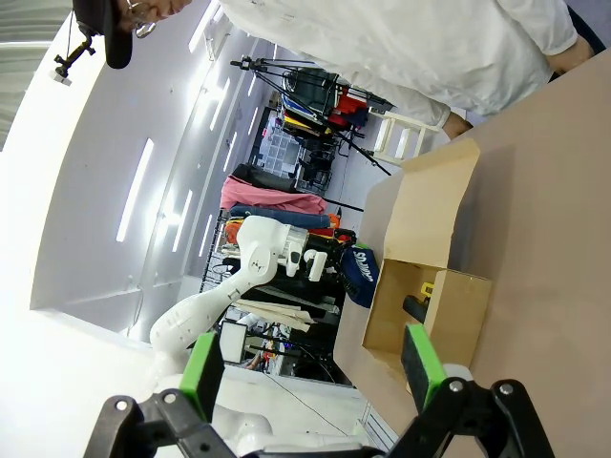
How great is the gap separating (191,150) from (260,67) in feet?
9.132

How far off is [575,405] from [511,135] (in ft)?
1.308

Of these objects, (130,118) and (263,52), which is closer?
(130,118)

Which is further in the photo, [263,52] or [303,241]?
[263,52]

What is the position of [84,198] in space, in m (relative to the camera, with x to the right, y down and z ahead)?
(-1.679, -0.286, 2.229)

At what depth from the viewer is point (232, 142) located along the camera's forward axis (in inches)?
214.44

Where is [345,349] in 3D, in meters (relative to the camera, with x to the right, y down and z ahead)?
(0.117, 0.343, 1.005)

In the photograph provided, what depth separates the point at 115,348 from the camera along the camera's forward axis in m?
1.762

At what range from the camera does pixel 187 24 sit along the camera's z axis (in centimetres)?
309.0

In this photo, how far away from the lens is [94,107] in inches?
79.45

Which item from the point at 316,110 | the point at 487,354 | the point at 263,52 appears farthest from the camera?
the point at 263,52

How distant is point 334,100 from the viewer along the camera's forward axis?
3837 millimetres

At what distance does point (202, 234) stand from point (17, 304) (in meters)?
4.181

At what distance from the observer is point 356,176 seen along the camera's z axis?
456.2 cm

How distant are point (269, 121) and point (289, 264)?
5053 mm

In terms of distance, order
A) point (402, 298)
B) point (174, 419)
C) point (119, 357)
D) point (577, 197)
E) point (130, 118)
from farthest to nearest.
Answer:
point (130, 118) > point (119, 357) > point (402, 298) > point (577, 197) > point (174, 419)

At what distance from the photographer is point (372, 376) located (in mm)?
763

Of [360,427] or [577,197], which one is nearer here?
[577,197]

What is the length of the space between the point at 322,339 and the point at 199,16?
3676 millimetres

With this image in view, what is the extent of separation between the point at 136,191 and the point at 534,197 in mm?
3545

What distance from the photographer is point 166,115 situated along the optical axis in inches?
136.37

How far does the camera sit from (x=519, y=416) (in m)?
0.083

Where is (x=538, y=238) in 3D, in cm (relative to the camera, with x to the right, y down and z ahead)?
(29.4, 0.2, 36.9)
